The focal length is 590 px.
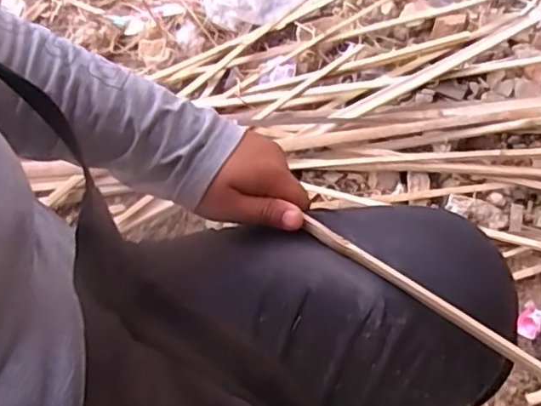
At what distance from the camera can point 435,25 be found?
1.102m

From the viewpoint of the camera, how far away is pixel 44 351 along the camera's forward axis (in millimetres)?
283

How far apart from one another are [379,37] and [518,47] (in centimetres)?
26.8

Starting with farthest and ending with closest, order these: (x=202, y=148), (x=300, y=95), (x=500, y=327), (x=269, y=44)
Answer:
(x=269, y=44), (x=300, y=95), (x=202, y=148), (x=500, y=327)

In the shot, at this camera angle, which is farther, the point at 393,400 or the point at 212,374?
the point at 393,400

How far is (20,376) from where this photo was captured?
0.883ft

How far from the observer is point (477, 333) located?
37.9 cm

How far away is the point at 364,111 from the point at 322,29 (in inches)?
8.16

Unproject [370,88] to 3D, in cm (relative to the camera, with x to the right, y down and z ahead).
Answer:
(16.9, -19.3, 98.7)

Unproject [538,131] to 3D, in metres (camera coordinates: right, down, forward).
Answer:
(0.446, -0.119, 0.963)

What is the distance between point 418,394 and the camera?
406 millimetres

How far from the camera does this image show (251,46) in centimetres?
110.1

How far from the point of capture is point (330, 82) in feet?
3.368

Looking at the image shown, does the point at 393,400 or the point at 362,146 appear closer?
the point at 393,400

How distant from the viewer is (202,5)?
3.618 ft

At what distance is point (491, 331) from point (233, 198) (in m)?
0.202

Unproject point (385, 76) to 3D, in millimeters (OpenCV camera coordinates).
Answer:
(202, -223, 1024)

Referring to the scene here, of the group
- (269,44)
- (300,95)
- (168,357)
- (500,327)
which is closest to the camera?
(168,357)

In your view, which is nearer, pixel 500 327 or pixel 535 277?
pixel 500 327

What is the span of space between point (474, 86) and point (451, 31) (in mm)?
121

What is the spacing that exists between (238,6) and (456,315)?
874 mm

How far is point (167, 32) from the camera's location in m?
1.069

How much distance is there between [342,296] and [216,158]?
13.8 centimetres
